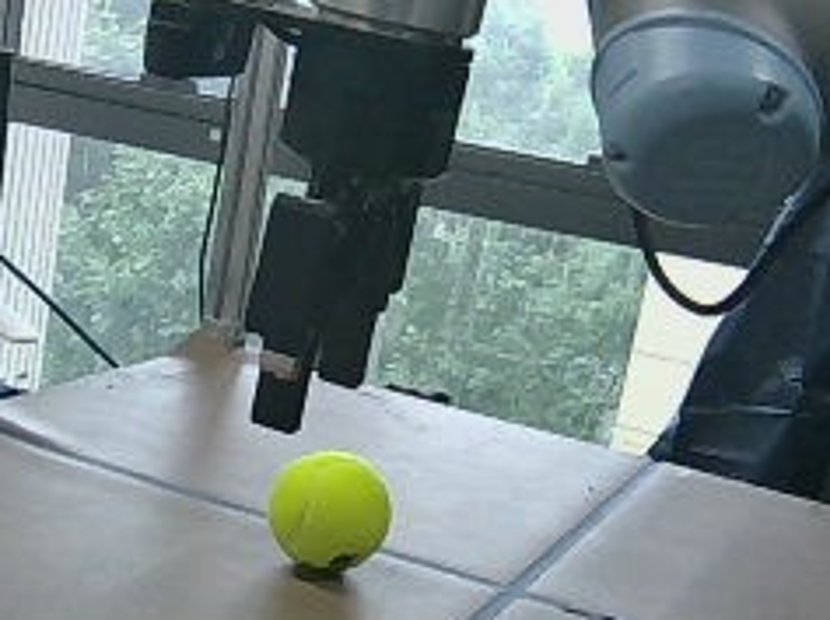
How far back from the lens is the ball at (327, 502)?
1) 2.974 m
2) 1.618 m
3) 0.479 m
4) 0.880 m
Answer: 4
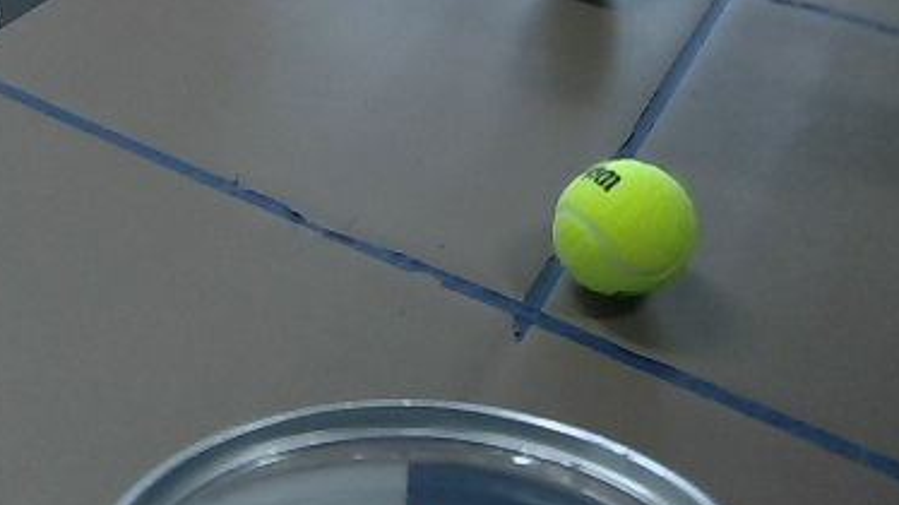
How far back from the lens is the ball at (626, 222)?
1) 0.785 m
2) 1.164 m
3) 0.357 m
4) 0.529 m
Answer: 4
